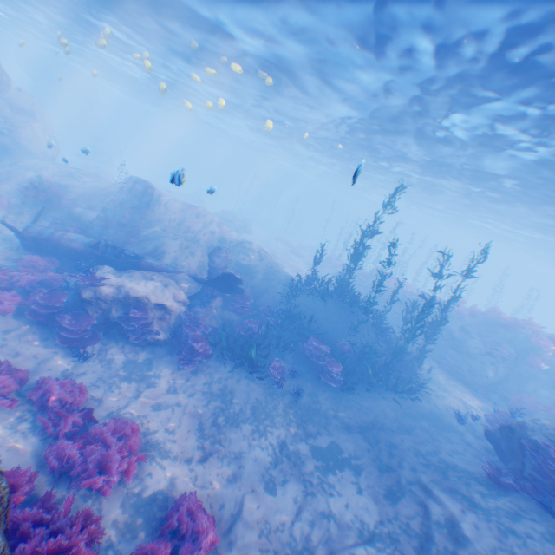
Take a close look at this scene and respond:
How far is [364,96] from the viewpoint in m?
15.2

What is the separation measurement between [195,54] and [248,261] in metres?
14.7

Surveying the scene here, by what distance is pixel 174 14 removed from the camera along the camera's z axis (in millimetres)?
14562

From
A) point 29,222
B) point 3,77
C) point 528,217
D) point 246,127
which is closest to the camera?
point 29,222

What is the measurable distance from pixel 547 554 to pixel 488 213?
33379mm

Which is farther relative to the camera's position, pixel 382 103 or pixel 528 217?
pixel 528 217

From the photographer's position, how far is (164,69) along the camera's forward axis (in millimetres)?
25531

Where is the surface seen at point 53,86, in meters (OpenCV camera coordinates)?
(-34.53, -29.46, 42.75)

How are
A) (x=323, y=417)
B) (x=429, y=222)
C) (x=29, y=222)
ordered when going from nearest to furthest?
(x=323, y=417) < (x=29, y=222) < (x=429, y=222)

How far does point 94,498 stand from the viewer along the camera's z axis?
5930 millimetres

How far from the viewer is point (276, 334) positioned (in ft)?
45.7

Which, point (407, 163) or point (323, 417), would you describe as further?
point (407, 163)

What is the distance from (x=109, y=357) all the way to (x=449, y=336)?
20.4 m

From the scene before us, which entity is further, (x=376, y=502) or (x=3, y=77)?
(x=3, y=77)

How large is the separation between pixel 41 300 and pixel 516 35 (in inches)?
683

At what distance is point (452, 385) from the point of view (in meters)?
15.8

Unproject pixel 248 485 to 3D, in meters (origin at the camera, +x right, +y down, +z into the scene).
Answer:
(-0.81, 5.79, 7.73)

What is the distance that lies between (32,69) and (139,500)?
199 feet

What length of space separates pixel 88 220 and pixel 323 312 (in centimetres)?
1485

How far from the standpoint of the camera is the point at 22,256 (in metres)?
13.2

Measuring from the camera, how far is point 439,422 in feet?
36.9

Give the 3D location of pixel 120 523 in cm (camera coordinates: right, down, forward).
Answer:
(-321, 504, 569)

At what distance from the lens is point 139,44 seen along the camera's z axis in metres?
21.5
